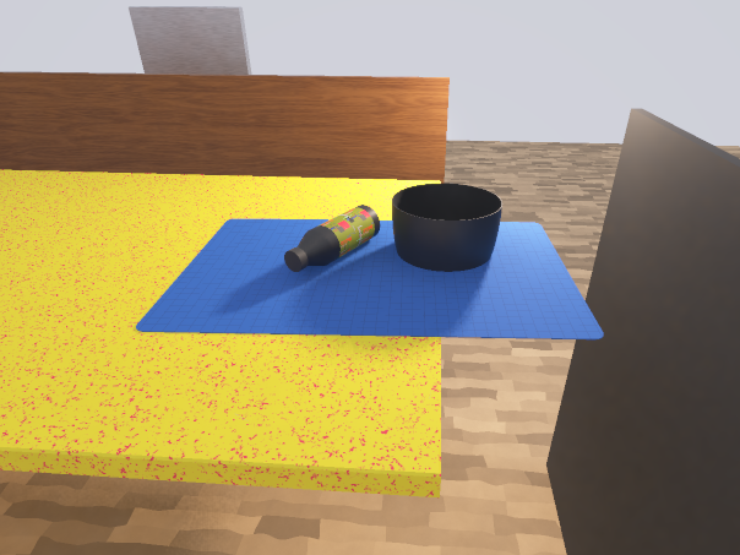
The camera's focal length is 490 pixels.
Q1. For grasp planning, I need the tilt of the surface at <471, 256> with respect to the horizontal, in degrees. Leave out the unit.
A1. 82

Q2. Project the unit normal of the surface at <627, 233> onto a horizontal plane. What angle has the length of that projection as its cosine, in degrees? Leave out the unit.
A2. 0

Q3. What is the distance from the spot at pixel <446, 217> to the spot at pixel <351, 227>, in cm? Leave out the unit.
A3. 17

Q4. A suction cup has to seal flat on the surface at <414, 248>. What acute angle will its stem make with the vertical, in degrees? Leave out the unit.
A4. 84

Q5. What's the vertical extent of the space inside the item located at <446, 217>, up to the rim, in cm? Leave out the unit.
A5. 7

